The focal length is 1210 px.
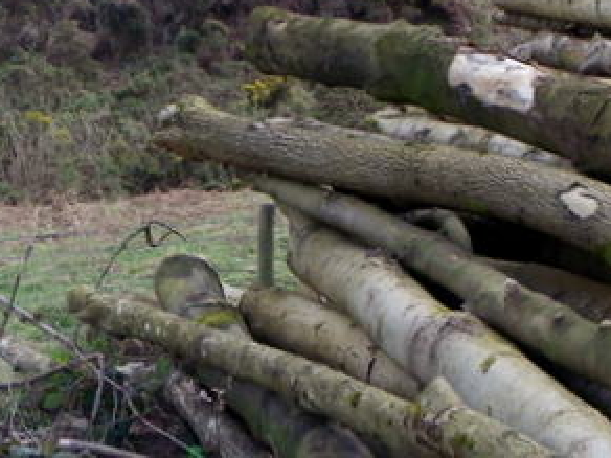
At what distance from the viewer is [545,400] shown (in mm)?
3290

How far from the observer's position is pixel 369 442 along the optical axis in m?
3.61

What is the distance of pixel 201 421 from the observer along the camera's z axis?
13.9 feet

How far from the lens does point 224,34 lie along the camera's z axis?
838 inches

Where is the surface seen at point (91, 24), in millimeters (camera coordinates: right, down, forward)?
(-3954, -3783, 21926)

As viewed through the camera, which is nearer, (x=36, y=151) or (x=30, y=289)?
(x=30, y=289)

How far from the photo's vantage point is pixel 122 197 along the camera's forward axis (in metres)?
14.4

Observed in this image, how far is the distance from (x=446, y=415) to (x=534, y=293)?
2.39ft

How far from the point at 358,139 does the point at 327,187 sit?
0.91 feet

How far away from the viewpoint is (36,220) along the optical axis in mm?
13083

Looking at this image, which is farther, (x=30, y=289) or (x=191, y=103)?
(x=30, y=289)

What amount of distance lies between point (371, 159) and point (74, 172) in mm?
11016

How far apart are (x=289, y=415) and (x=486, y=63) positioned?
1.32 metres

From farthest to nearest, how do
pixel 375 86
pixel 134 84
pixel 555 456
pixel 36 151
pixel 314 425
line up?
1. pixel 134 84
2. pixel 36 151
3. pixel 375 86
4. pixel 314 425
5. pixel 555 456

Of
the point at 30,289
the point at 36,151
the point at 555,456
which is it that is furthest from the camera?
the point at 36,151

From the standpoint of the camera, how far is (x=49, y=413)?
4650 millimetres

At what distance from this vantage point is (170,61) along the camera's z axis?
20452mm

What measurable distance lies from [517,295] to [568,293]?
0.33 meters

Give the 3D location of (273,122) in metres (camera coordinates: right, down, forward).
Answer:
(-0.12, -0.41, 4.63)

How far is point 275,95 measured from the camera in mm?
17300

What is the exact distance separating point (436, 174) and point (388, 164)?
222mm

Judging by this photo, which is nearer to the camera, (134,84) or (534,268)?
(534,268)

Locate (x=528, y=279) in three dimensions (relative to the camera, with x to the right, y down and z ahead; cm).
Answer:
(72, 16, 403)
